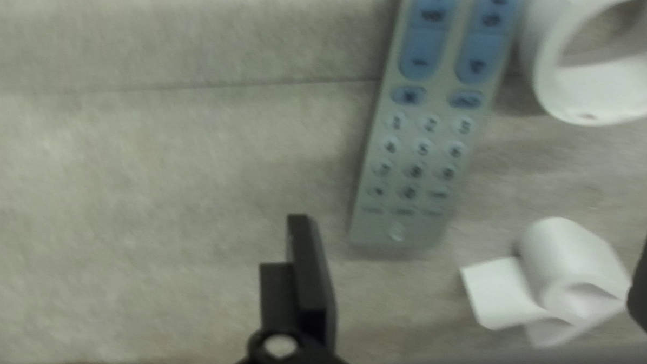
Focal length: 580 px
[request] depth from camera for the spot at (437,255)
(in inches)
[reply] About 13.7in
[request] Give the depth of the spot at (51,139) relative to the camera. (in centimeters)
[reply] About 27.0cm
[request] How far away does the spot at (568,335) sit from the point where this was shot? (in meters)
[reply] About 0.339m
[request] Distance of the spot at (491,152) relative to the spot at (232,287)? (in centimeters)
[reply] About 17.0cm
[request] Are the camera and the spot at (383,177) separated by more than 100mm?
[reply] Yes
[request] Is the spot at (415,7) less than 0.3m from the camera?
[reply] Yes
